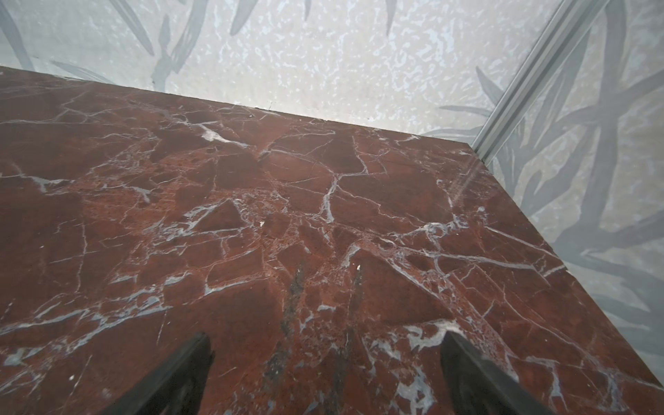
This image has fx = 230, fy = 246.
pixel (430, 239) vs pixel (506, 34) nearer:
Pixel (430, 239)
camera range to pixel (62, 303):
0.159m
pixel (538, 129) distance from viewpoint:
0.371m
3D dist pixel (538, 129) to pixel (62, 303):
0.589m
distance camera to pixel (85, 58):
0.379m
